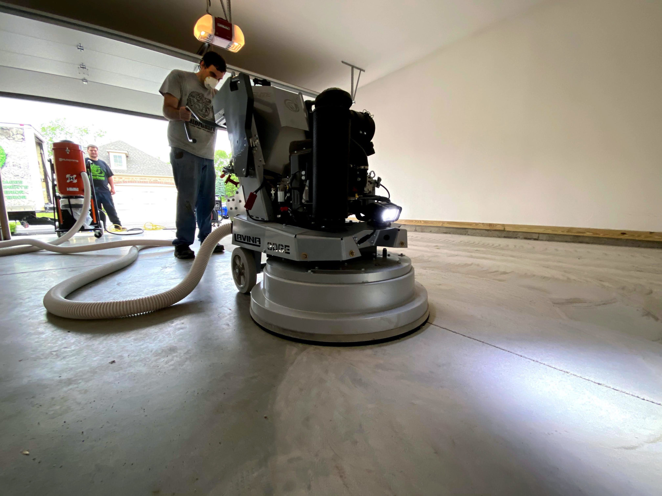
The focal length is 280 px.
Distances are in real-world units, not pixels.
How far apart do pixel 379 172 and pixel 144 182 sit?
9024mm

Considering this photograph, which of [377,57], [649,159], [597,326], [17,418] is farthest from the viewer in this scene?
[377,57]

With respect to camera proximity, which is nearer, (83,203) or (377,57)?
(83,203)

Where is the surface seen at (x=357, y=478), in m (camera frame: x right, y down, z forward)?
(0.04, 0.38, 0.46)

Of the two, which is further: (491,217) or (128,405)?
(491,217)

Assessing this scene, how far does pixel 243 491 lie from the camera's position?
0.44 meters

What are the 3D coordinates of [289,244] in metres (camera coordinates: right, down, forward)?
(-0.16, -0.01, 1.04)

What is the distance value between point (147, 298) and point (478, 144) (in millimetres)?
4451

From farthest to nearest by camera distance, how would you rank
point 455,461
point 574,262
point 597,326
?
point 574,262 → point 597,326 → point 455,461

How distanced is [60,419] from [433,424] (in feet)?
2.61

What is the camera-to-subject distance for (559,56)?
10.8 feet

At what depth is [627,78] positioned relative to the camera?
2912 millimetres

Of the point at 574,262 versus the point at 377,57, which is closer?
the point at 574,262

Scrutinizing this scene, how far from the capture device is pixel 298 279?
994 mm

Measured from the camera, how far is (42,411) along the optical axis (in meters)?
0.61

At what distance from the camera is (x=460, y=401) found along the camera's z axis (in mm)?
645

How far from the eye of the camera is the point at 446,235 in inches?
161

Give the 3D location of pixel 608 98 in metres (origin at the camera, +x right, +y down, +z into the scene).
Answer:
(3.05, -1.64, 3.02)

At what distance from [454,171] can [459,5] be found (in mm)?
2076

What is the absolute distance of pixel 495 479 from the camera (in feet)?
1.50

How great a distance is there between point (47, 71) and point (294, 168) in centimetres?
543

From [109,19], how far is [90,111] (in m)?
2.89

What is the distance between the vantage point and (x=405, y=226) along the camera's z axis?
503 cm
